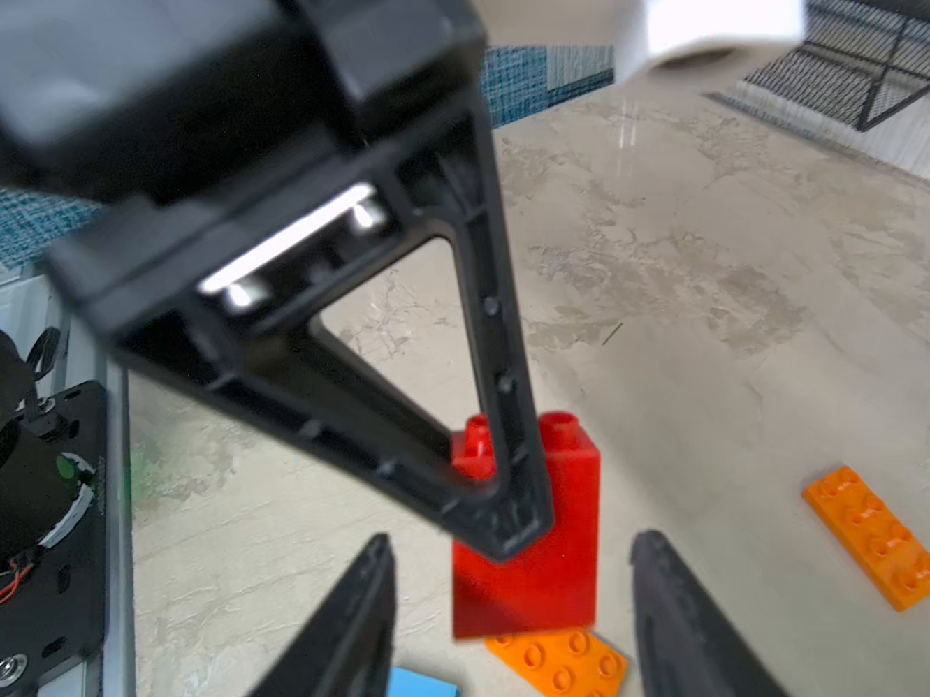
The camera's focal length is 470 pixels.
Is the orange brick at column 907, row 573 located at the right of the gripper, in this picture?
Yep

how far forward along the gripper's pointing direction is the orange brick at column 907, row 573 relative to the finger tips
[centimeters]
10 centimeters forward.

